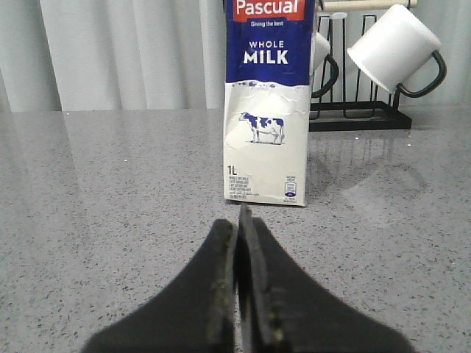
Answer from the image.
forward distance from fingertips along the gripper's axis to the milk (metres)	0.198
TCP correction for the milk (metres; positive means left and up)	[-0.029, 0.013]
